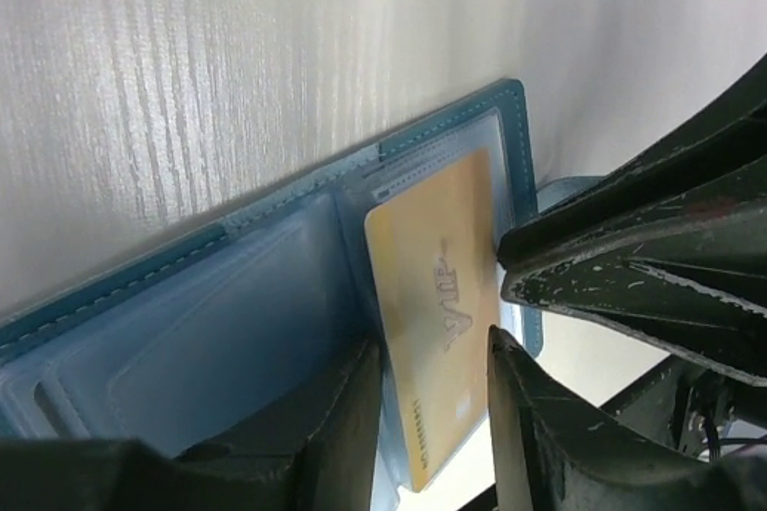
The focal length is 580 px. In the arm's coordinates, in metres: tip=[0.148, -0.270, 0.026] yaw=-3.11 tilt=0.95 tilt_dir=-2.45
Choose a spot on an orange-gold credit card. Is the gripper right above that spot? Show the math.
Orange-gold credit card: at (431, 234)
Going straight down, the gripper lands at: (421, 339)
Offset right in the picture ≈ 0.006 m
Offset up in the picture ≈ 0.027 m
Picture right, in the arm's axes = (cos(yaw), sin(yaw)) = (cos(-3.11), sin(-3.11)) = (-1.000, -0.032)
Picture up, in the arm's axes = (-sin(yaw), cos(yaw)) = (0.032, -1.000)
Move = offset right × picture right + offset up × picture up = 0.006 × (-1.000, -0.032) + 0.027 × (0.032, -1.000) = (-0.005, -0.027) m
New position = tip + move = (0.148, -0.270) + (-0.005, -0.027) = (0.143, -0.297) m
Length of the move = √((-0.005)² + (-0.027)²) = 0.027 m
Lined up (within 0.02 m)? 0.027 ≥ 0.02, so no
